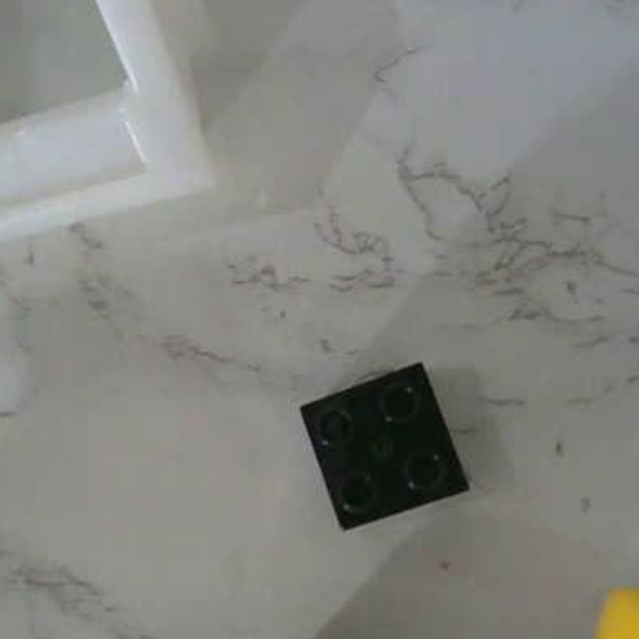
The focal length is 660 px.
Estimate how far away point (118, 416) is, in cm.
19.3
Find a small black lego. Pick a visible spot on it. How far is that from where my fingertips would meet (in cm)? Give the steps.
Where the fingertips would meet: at (291, 619), depth ~ 9.3 cm
Small black lego: at (381, 443), depth ~ 15.3 cm
Ahead = object depth - fingertip depth = 15.3 - 9.3 = 6.0 cm
Right of the fingertips ~ 2.1 cm
Down from the fingertips ~ -1.8 cm
Total distance = sqrt(ahead**2 + right**2 + down**2) = sqrt(6.0**2 + 2.1**2 + (-1.8)**2) = 6.6 cm
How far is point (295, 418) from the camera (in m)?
0.180
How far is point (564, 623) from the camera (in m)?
0.158
